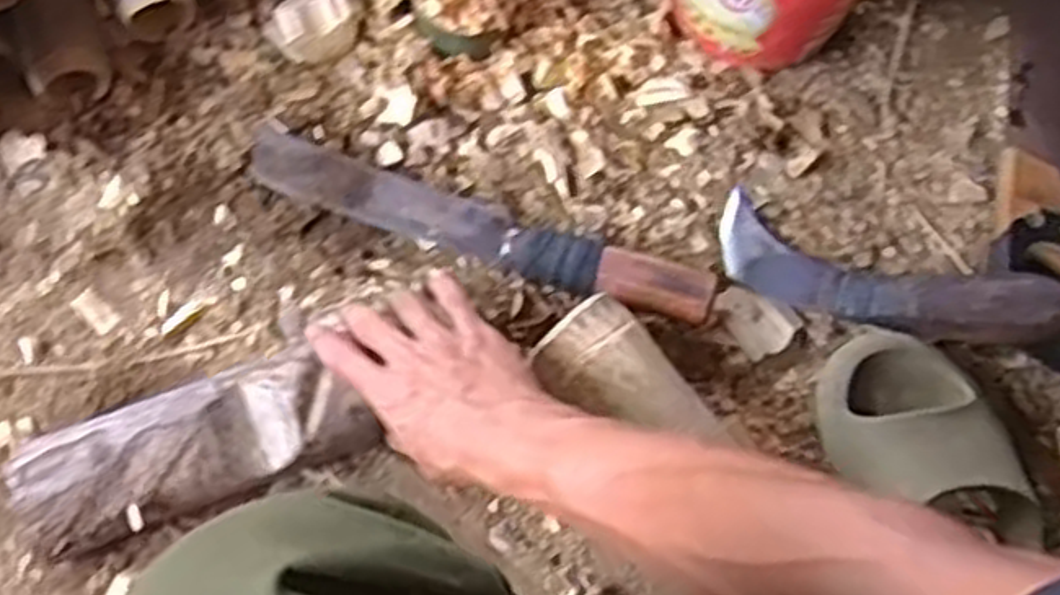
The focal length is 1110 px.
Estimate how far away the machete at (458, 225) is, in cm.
75.1
